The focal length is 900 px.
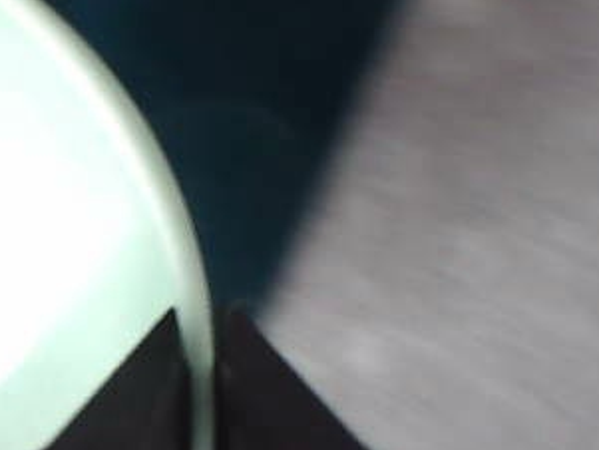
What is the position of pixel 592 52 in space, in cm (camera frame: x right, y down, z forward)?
(8.6, -5.2, 27.5)

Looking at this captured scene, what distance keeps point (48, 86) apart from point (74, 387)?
5.2 cm

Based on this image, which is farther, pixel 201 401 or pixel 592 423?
pixel 592 423

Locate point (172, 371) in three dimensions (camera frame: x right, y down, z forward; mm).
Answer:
(-15, 17, 105)

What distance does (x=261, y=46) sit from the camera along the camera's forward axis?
27.7 cm

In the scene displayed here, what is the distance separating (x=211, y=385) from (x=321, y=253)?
17.3 cm

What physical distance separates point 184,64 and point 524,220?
0.11m

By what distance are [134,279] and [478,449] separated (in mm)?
170

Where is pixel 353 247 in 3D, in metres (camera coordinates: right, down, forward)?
(0.016, 0.007, 0.283)

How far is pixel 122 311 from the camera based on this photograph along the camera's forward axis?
147 millimetres

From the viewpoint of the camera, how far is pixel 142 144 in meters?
0.10

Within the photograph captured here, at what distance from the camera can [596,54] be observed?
27.5cm

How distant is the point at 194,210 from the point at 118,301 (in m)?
0.14

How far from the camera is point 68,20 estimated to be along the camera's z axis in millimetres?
282

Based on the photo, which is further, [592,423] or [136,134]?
[592,423]

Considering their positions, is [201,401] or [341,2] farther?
[341,2]

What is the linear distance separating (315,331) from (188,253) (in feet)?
0.59

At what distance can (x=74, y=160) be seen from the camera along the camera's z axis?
0.482ft

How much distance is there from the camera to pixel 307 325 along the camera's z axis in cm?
28.5

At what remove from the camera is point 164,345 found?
0.11 m

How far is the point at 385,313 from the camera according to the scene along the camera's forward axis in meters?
0.28
